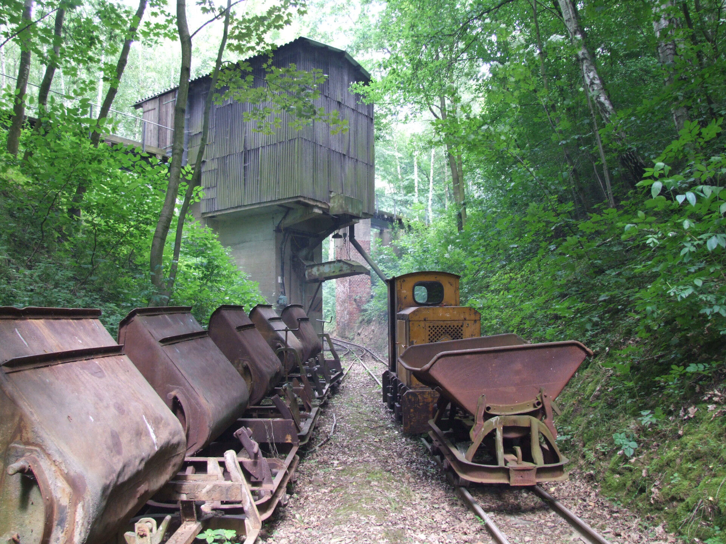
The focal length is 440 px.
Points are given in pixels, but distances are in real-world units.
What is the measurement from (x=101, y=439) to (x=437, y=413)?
151 inches

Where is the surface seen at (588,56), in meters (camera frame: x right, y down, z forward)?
(3.57, -3.42, 7.03)

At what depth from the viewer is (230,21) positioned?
27.5ft

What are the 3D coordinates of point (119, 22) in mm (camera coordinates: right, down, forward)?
(-4190, -4307, 7641)

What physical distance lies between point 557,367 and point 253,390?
3.55 meters

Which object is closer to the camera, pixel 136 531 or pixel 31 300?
pixel 136 531

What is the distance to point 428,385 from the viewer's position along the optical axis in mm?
4766

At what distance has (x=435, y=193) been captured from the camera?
35219 millimetres

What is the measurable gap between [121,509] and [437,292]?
5.96 m

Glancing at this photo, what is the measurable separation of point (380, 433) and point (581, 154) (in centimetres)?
713

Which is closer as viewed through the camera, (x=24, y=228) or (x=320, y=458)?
(x=320, y=458)

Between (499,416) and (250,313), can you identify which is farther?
(250,313)

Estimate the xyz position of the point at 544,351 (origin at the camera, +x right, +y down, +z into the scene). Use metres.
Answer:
(1.70, 0.75, 4.16)

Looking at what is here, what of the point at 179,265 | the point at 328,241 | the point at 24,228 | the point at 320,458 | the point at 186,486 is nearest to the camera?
the point at 186,486

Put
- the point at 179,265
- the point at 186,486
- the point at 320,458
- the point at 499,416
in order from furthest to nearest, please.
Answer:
the point at 179,265
the point at 320,458
the point at 499,416
the point at 186,486

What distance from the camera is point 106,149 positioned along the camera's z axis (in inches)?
295

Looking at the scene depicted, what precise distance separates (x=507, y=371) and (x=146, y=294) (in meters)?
5.75

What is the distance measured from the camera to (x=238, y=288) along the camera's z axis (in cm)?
1088

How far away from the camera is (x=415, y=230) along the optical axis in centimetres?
2239

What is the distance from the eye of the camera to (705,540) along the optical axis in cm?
308

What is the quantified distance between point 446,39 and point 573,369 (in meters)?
8.41

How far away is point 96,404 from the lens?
8.28 feet

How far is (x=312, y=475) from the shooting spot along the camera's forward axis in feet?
16.6
